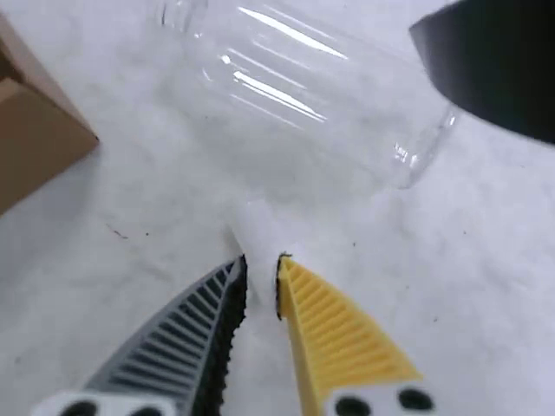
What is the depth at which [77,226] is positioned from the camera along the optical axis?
0.528 feet

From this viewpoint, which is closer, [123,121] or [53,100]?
[53,100]

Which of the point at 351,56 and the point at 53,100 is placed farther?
the point at 351,56

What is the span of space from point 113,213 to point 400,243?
0.120m

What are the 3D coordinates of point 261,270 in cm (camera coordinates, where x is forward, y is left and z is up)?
(14.8, 0.6, -2.3)

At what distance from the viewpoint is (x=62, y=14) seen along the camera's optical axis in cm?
18.0

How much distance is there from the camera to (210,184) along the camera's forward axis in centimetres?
16.7

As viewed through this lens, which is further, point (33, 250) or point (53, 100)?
point (33, 250)

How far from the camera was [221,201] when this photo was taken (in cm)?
16.6

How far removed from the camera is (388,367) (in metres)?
0.087

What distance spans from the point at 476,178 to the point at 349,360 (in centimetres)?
11.7

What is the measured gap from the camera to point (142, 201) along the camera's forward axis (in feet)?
0.539

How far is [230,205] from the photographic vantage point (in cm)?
16.5

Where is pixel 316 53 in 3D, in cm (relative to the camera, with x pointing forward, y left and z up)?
(18.0, -1.7, 7.1)

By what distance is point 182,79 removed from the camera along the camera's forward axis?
17.4 cm

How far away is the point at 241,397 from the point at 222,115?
116 mm

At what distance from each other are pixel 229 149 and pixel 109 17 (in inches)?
3.31

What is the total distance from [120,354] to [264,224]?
83 mm

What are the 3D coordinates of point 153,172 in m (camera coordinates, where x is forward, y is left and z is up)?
(0.167, 0.053, 0.016)

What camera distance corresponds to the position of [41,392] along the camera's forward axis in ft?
0.484

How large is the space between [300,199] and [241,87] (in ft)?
0.187
